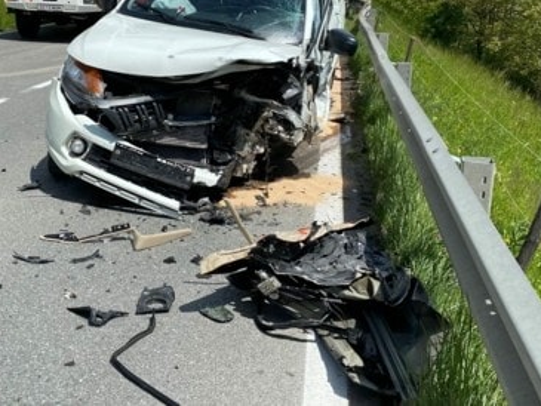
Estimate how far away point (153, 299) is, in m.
3.92
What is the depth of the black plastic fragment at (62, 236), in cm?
478.7
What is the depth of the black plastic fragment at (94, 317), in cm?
374.7
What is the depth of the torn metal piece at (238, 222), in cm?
494.1
